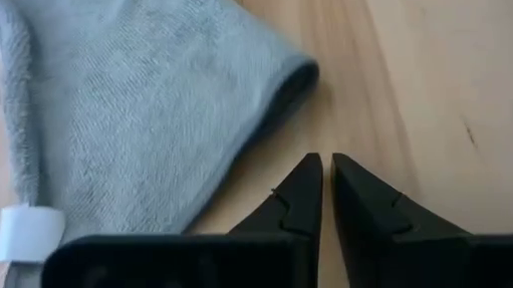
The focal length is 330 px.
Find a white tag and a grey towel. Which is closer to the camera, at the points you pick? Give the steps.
White tag: at (30, 224), depth: about 12.9 cm
Grey towel: at (154, 78), depth: about 15.0 cm
Compare the depths: 12.9 < 15.0
Closer to the camera: white tag
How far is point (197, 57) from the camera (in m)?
0.14
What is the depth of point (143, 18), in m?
0.17
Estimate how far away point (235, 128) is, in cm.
12.4
